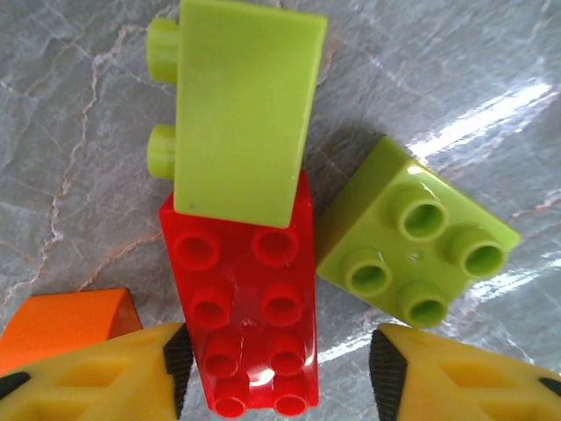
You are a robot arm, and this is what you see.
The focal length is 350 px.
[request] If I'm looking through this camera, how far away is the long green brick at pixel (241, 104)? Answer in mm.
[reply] 49 mm from the camera.
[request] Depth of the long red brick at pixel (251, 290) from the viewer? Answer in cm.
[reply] The camera is 7.6 cm from the long red brick at pixel (251, 290).
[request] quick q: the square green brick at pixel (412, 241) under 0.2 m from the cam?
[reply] yes
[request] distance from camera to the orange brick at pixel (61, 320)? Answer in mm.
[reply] Somewhere near 96 mm.
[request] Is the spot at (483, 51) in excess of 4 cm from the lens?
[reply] yes
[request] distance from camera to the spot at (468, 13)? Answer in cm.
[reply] Looks like 7.0 cm.
